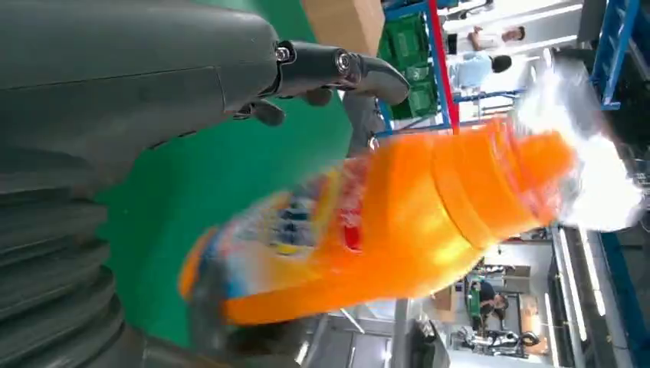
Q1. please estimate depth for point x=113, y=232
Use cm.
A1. It's 29.9cm away.

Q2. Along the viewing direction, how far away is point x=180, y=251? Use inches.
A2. It's about 14.5in away.

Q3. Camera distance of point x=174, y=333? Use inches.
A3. Close to 13.8in.

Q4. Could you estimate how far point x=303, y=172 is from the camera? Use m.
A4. Estimated at 0.643m.

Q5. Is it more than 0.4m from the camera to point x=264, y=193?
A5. Yes

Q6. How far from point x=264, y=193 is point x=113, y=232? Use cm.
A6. Looks like 23.9cm.

